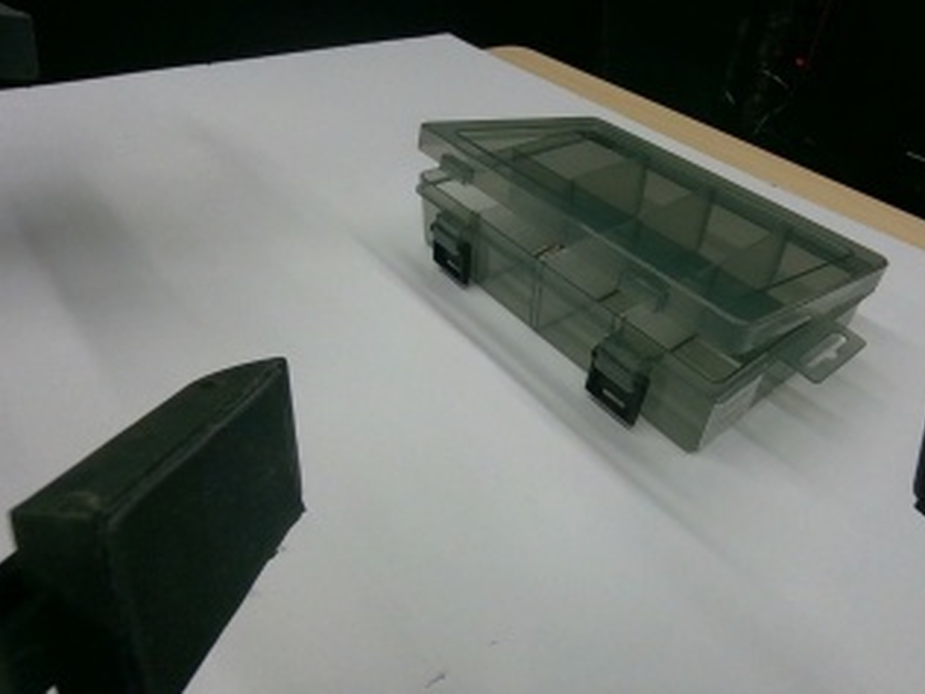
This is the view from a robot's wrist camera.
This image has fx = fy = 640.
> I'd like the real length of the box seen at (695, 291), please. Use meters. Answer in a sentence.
From one end to the other, the box seen at (695, 291) is roughly 0.215 meters.
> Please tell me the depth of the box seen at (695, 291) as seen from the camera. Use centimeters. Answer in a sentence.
The box seen at (695, 291) appears at a camera distance of 23.6 centimeters.
